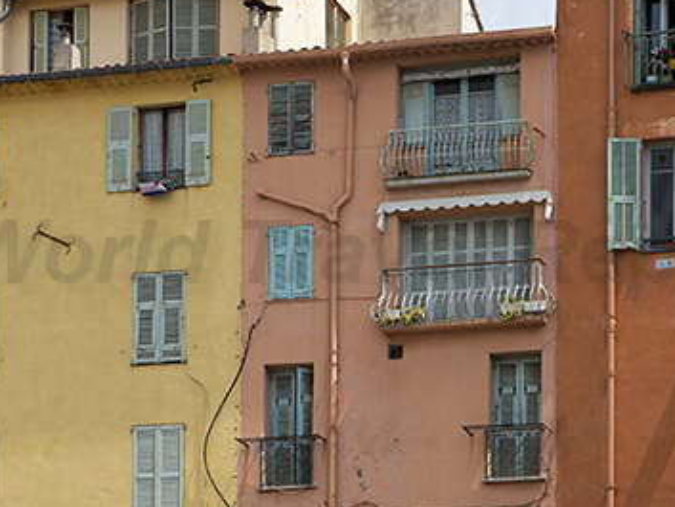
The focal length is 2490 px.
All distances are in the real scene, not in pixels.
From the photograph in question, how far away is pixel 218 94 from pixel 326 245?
3.42 m

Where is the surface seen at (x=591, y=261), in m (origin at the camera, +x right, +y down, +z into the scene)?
(4.03, 0.12, 39.46)

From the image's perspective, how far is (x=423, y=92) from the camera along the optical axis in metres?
41.4

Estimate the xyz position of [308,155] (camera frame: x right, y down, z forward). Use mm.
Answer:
(-477, -1622, 41506)

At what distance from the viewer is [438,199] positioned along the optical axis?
40375 millimetres

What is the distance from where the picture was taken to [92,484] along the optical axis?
4121cm

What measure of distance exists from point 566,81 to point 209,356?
7.40m

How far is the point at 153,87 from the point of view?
1680 inches

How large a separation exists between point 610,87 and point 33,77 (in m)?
10.2

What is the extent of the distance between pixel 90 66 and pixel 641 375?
40.7 ft

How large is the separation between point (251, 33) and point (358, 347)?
6.30m

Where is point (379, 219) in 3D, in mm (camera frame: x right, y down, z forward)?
(686, -561, 40655)

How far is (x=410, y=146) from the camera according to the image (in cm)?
4102

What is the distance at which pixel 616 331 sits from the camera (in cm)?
3897

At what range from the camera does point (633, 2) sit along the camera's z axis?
132 ft

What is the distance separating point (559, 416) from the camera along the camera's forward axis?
39.1 meters

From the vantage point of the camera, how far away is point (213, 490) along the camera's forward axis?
4055 centimetres

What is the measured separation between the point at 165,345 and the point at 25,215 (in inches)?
142
